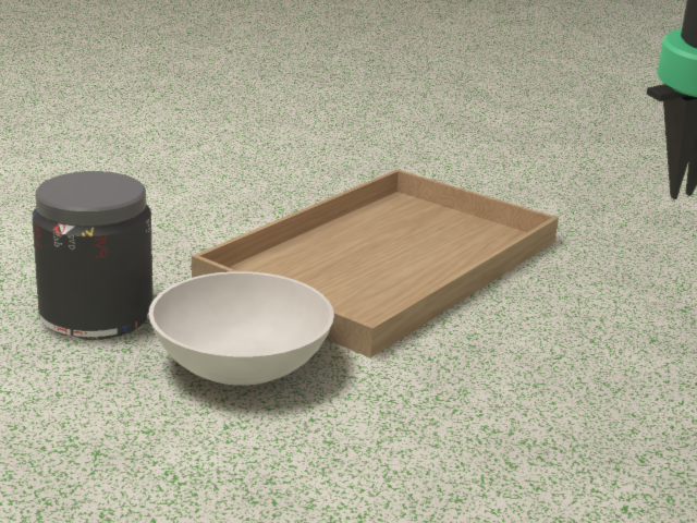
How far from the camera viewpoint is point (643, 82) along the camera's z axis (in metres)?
1.657

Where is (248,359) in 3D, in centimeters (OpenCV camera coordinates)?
(-6.8, 6.7, 73.9)

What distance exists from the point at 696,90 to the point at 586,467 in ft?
0.989

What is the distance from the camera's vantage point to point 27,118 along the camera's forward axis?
4.351 feet

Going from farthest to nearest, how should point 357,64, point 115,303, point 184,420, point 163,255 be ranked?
point 357,64
point 163,255
point 115,303
point 184,420

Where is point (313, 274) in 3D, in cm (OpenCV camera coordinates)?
(-3.1, 1.1, 96.0)

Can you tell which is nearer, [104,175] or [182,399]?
[182,399]

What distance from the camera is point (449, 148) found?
1311mm

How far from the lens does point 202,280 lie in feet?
2.776

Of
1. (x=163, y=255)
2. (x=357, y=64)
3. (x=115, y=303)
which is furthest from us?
(x=357, y=64)

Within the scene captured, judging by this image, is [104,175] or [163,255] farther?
[163,255]

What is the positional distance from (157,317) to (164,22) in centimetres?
115.0

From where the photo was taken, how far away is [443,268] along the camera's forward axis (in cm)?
98.7

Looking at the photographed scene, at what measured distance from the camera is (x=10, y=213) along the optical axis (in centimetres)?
105.5

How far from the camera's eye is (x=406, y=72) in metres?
1.630

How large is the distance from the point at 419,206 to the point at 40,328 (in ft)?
1.420

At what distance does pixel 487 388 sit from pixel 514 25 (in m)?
1.304

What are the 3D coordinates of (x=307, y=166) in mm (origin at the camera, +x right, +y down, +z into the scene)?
(-46, -108, 1226)

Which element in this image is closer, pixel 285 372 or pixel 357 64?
pixel 285 372

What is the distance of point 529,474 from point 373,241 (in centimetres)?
37.5

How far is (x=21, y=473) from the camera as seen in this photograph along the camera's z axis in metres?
0.678

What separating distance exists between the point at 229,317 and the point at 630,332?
331 millimetres

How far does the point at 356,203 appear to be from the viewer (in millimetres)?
1102
